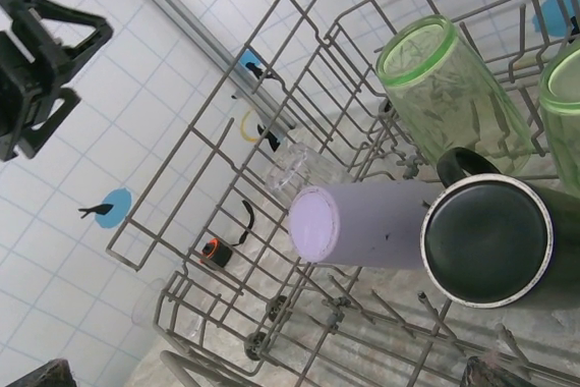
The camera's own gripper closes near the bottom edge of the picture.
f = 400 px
Prompt: How far is the lavender cup from the end effector fingertips? Answer in a sentence.
Response: From the fingertips, the distance to the lavender cup comes to 0.215 meters.

